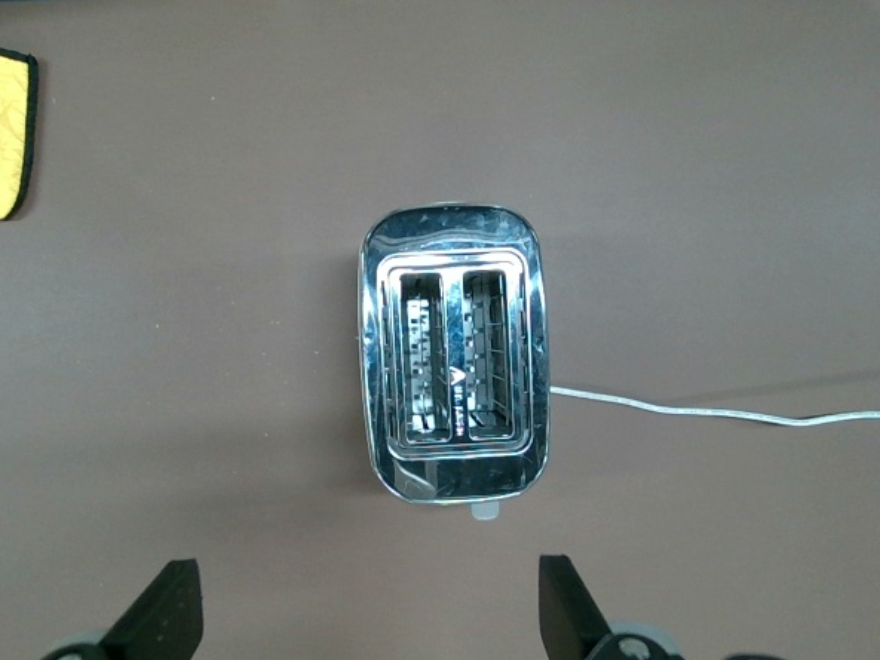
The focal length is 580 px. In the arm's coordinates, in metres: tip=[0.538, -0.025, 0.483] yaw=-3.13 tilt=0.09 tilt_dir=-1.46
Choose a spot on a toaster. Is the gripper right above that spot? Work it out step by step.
Toaster: pixel (454, 356)
Where the gripper would land: (395, 419)
Error right in the image ≈ 0.049 m
Error up in the image ≈ 0.051 m
Image right, in the arm's axes = (cos(yaw), sin(yaw)) = (cos(-3.13), sin(-3.13)) = (-1.000, -0.012)
Image up, in the arm's axes = (-sin(yaw), cos(yaw)) = (0.012, -1.000)
Move = error right * image right + error up * image up = 0.049 * (-1.000, -0.012) + 0.051 * (0.012, -1.000) = (-0.048, -0.052) m
Goal = tip + move = (0.538, -0.025) + (-0.048, -0.052) = (0.490, -0.077) m
Length of the move = sqrt((-0.048)^2 + (-0.052)^2) = 0.071 m
Lined up (within 0.02 m)? 0.071 >= 0.02, so no
